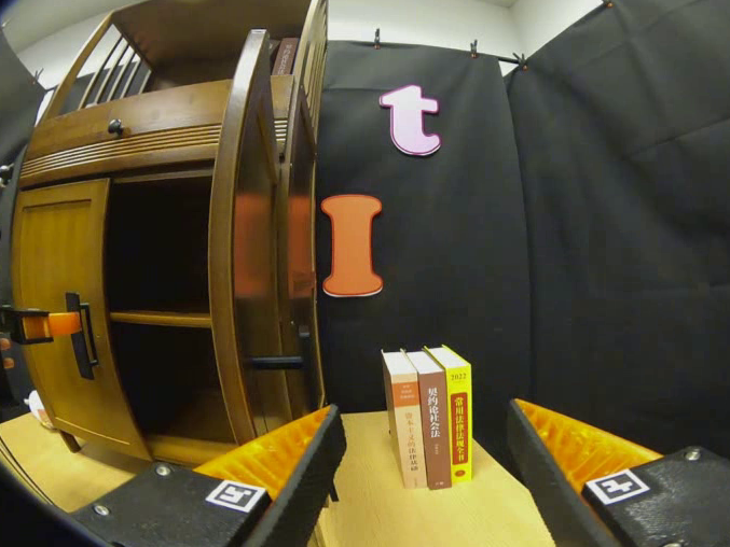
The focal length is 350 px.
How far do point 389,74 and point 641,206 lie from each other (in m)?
1.00

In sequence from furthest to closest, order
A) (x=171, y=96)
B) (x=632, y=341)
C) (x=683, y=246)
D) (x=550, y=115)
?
(x=550, y=115) > (x=632, y=341) > (x=683, y=246) > (x=171, y=96)

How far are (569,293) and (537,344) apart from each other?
0.25 m

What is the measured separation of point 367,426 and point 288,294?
0.64 m

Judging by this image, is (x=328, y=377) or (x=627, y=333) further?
(x=328, y=377)

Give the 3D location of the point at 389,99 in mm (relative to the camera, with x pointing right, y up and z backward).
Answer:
(67, 684, -1060)

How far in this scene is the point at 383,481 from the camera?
1.965 feet

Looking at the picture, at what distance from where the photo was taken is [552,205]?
3.273 feet

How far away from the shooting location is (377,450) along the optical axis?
744mm

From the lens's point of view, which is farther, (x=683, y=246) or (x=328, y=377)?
(x=328, y=377)

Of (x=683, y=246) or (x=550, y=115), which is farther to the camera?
(x=550, y=115)

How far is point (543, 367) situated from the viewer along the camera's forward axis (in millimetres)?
1037

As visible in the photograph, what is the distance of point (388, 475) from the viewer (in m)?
0.62

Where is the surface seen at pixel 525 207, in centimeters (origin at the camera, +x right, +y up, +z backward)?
(57.1, 26.6, -111.6)

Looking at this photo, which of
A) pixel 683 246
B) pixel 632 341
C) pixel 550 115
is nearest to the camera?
pixel 683 246

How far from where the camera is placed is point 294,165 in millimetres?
514

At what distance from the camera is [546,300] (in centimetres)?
103.6

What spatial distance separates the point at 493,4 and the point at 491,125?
2073 millimetres

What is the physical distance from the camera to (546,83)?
97.7 centimetres

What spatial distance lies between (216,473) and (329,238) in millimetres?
983

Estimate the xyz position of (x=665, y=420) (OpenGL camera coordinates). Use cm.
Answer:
(74.0, -46.6, -55.8)

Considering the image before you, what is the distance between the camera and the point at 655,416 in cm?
59.5

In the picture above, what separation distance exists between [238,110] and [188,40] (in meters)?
0.99
